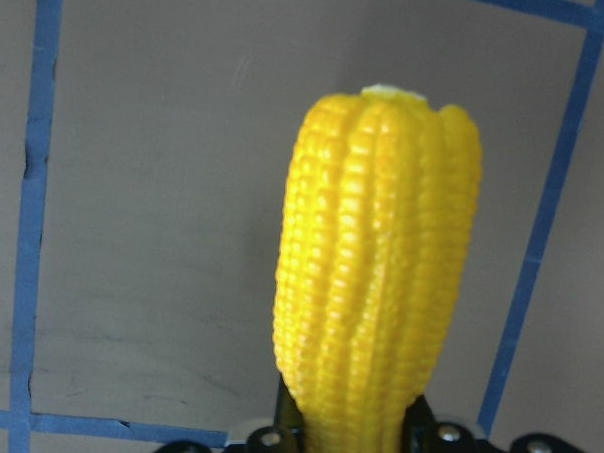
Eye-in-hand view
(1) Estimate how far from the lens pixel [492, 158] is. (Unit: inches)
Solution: 8.7 inches
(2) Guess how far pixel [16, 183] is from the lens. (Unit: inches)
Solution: 8.2 inches
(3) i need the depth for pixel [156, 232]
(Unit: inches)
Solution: 8.5 inches
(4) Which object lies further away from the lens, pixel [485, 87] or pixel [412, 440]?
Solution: Pixel [485, 87]
